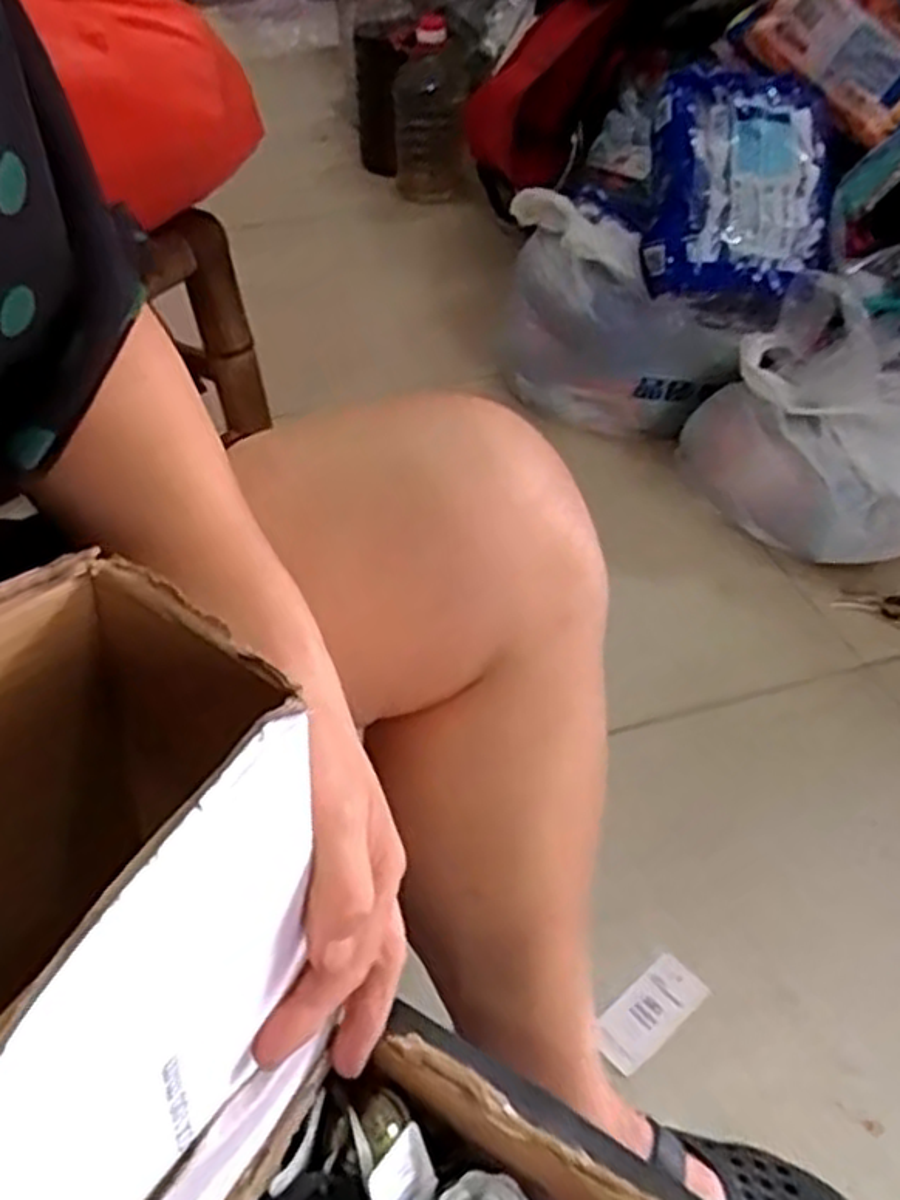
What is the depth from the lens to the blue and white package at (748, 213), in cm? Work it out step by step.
Edges: (736, 69), (736, 328)
True size parallel to the image plane ~ 26.8 cm
Size in the image = 328 - 69 = 259 px
Focal length ~ 960 px
Depth = focal length * true size / size in the image = 960 * 26.8 / 259 = 99.3 cm
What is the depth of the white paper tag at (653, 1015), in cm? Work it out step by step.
Edges: (605, 1058), (692, 972)
True size parallel to the image plane ~ 8.7 cm
Size in the image = sqrt((692 - 605)**2 + (1058 - 972)**2) = 122 px
Depth = focal length * true size / size in the image = 960 * 8.7 / 122 = 68.5 cm
